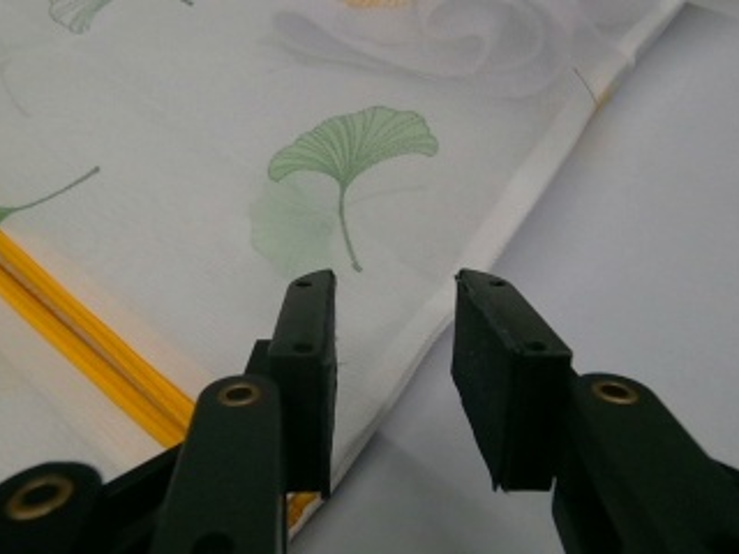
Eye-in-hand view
The segment joining the spot at (312, 511) and the zipper at pixel (38, 287) has a length of 0.108 meters.
Compared with the spot at (312, 511), the pouch at pixel (153, 148) is farther from the lens by 0.071 meters.
In camera coordinates, the zipper at pixel (38, 287) has a depth of 0.152 meters.
From where the picture was taken, the spot at (262, 388) is about 0.066 meters away.
